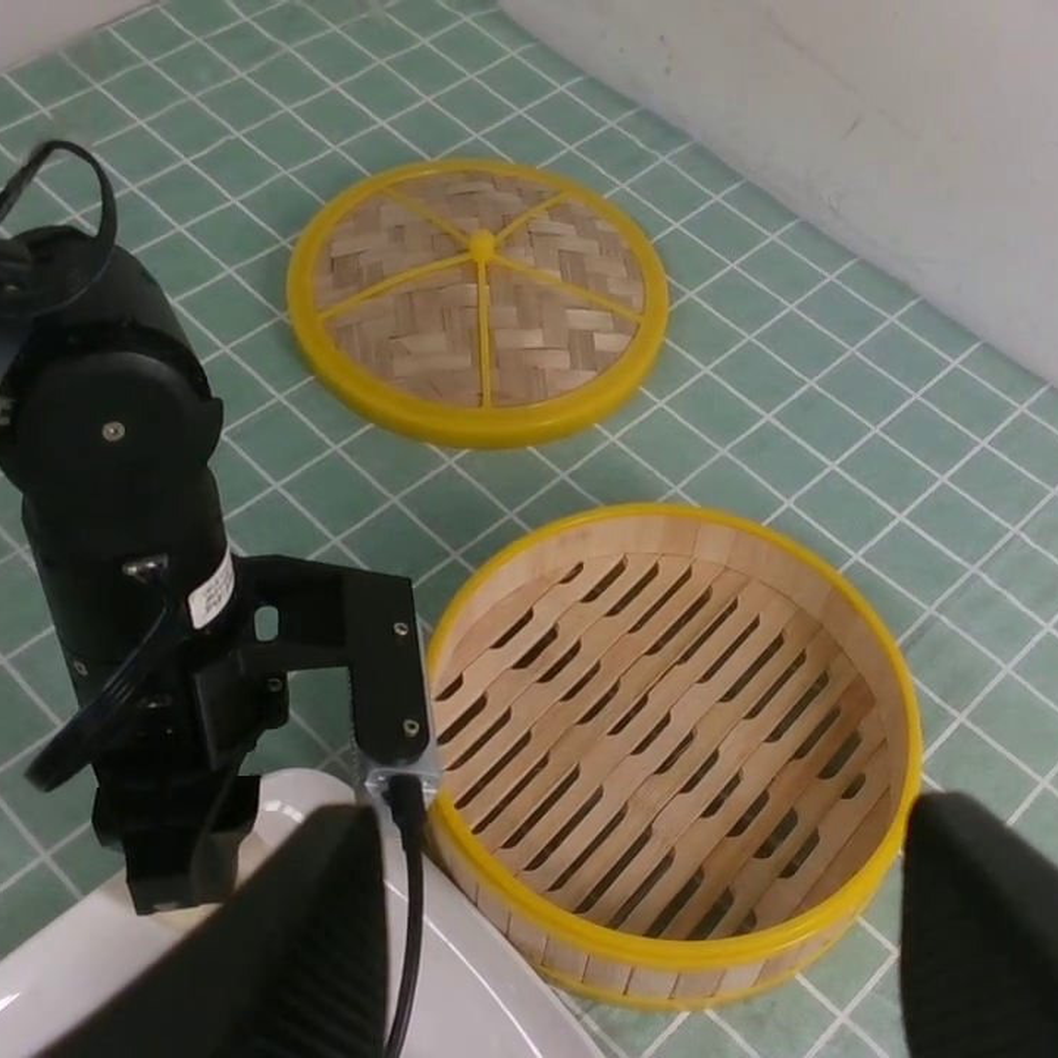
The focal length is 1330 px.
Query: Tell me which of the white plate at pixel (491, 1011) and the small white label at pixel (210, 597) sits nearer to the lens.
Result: the small white label
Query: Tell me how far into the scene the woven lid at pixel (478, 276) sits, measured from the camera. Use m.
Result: ~0.765 meters
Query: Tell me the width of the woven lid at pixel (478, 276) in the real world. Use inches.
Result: ~8.6 inches
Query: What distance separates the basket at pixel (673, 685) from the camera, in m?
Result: ~0.633 meters
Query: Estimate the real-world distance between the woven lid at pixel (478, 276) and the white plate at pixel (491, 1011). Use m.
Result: ~0.409 meters
